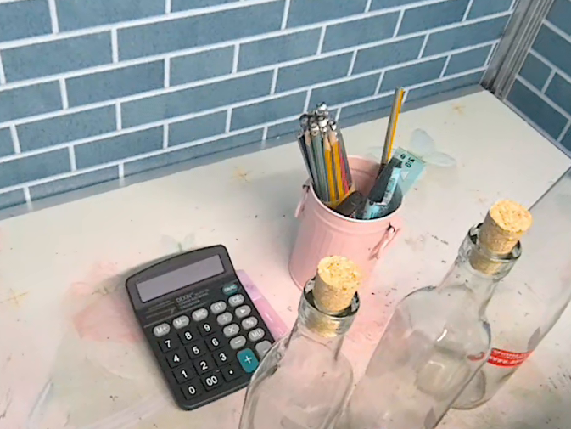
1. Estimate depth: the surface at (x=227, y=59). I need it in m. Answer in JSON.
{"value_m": 0.725}
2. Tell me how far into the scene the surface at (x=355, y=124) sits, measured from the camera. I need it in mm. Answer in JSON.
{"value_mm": 899}
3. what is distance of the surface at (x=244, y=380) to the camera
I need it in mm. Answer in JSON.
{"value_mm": 536}
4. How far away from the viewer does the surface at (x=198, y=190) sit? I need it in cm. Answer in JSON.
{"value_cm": 73.5}
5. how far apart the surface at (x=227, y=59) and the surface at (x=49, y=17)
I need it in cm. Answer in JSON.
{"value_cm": 22.0}
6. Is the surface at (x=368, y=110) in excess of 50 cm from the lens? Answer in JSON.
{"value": true}
